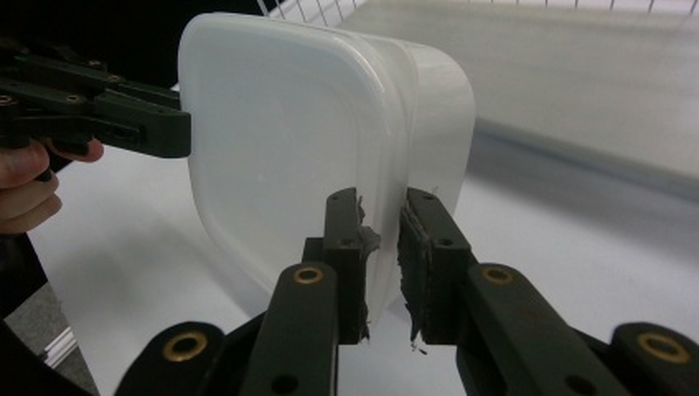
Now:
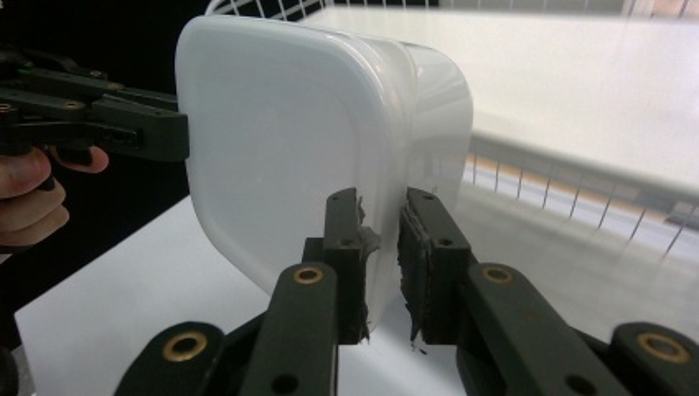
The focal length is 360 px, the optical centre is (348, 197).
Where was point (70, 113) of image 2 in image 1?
moved
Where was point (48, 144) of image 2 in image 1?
moved
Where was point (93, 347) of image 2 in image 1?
[95, 222]
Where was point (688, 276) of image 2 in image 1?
out of view
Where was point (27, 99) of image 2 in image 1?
moved
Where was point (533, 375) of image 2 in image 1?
on the gripper
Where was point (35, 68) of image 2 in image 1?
moved
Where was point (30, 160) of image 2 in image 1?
moved
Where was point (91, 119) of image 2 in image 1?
moved
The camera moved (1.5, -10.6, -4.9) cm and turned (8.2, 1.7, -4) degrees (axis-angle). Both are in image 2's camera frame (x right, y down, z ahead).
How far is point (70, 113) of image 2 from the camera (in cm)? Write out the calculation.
Same point in image 1: it moved, so can't triangulate
Estimated depth ~ 15.6 cm
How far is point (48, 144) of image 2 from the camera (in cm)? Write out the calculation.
Same point in image 1: it moved, so can't triangulate
Estimated depth ~ 15.7 cm
